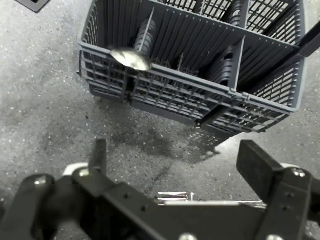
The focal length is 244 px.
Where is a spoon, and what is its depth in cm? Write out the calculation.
Pixel: (132, 59)
Edge pixels: (111, 50), (150, 65)
Span in the image = √((150 − 111)² + (65 − 50)²) = 42 px
Physical span ≈ 3.6 cm
Distance = focal length × physical span / span in the image = 244 × 3.6 / 42 = 20.9 cm
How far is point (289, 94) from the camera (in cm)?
24.5
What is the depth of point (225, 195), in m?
0.318
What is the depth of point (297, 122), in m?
0.360
